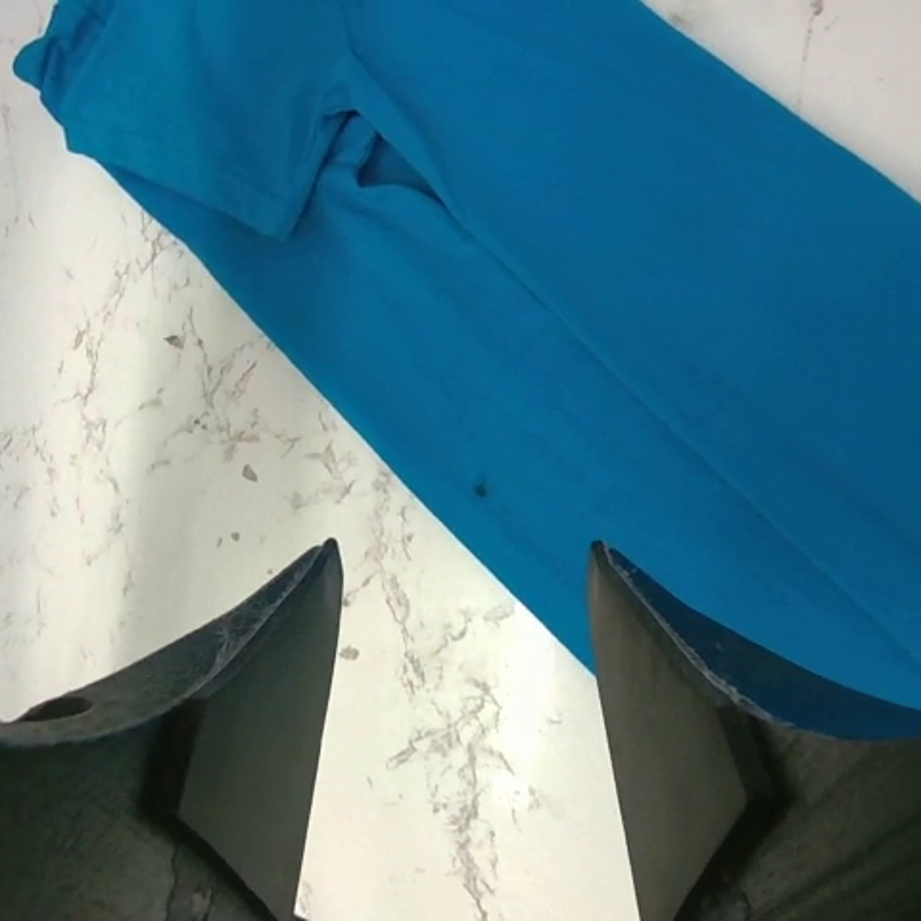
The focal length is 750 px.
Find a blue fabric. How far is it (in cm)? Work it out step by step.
Location: (616, 307)
Endpoints: (444, 519), (758, 93)
Size in pixels = √((758 − 444)² + (519 − 93)²) = 529 px
Real size ≈ 21.6 cm
Distance from the camera = focal length × real size ÷ size in pixels = 750 × 21.6 ÷ 529 = 30.6 cm
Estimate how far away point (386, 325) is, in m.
0.346
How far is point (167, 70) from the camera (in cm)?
39.6
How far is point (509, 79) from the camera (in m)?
0.327
